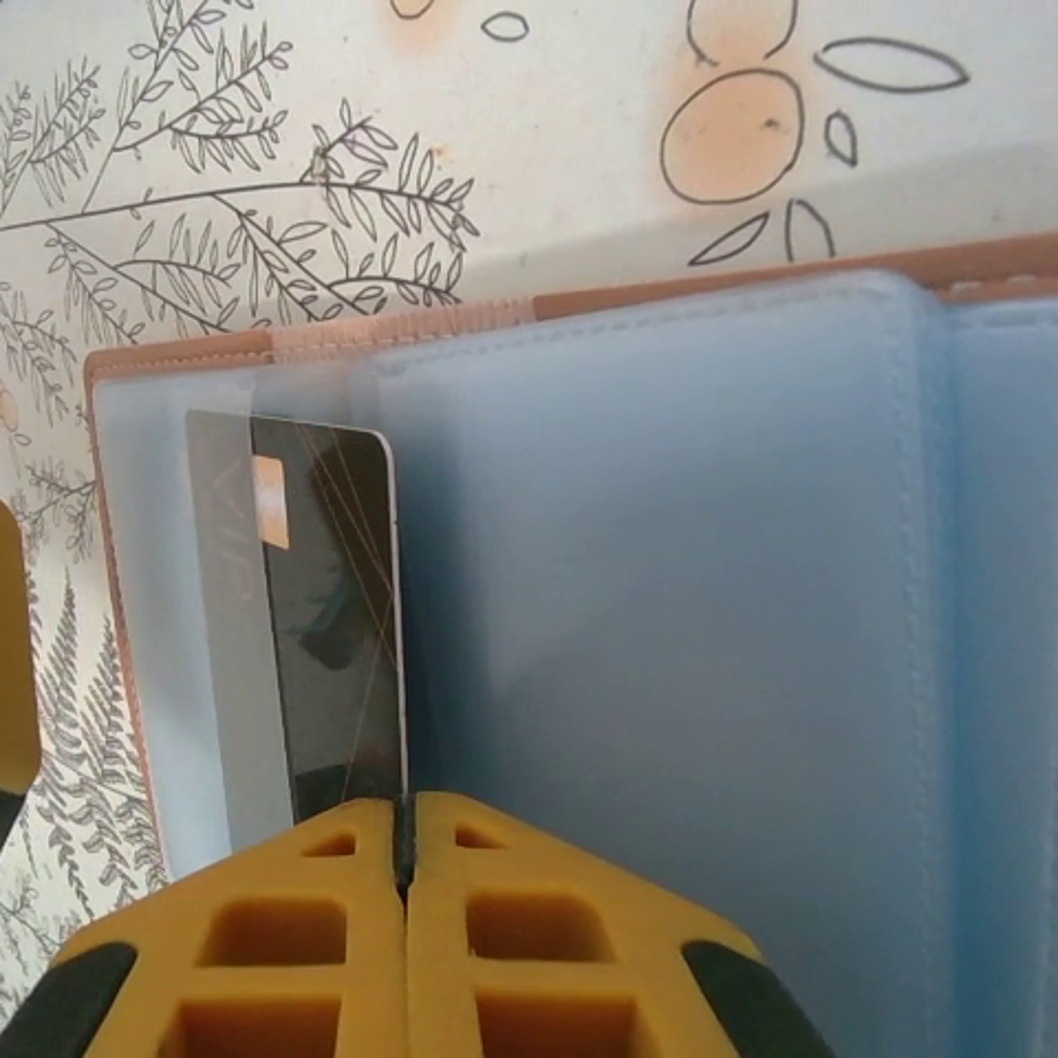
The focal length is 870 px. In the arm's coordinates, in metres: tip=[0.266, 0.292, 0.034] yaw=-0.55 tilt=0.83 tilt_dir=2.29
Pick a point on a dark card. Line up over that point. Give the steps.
Dark card: at (331, 640)
Where the gripper would land: (498, 791)
Offset right in the picture ≈ -0.019 m
Offset up in the picture ≈ 0.016 m
Picture right, in the arm's axes = (cos(yaw), sin(yaw)) = (cos(-0.55), sin(-0.55)) = (0.853, -0.523)
Picture up, in the arm's axes = (-sin(yaw), cos(yaw)) = (0.523, 0.853)
Move = offset right · picture right + offset up · picture up = -0.019 · (0.853, -0.523) + 0.016 · (0.523, 0.853) = (-0.008, 0.024) m
Target = tip + move = (0.266, 0.292) + (-0.008, 0.024) = (0.258, 0.316) m
Distance to move = √((-0.008)² + 0.024²) = 0.025 m
Already lined up (within 0.02 m)? 0.025 ≥ 0.02, so no
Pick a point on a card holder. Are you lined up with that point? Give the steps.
Card holder: at (686, 640)
Where the gripper would land: (498, 791)
Offset right in the picture ≈ 0.023 m
Offset up in the picture ≈ 0.026 m
Picture right, in the arm's axes = (cos(yaw), sin(yaw)) = (cos(-0.55), sin(-0.55)) = (0.853, -0.523)
Picture up, in the arm's axes = (-sin(yaw), cos(yaw)) = (0.523, 0.853)
Move = offset right · picture right + offset up · picture up = 0.023 · (0.853, -0.523) + 0.026 · (0.523, 0.853) = (0.033, 0.010) m
Target = tip + move = (0.266, 0.292) + (0.033, 0.010) = (0.299, 0.302) m
Distance to move = √(0.033² + 0.010²) = 0.034 m
Lined up (within 0.02 m)? 0.034 ≥ 0.02, so no
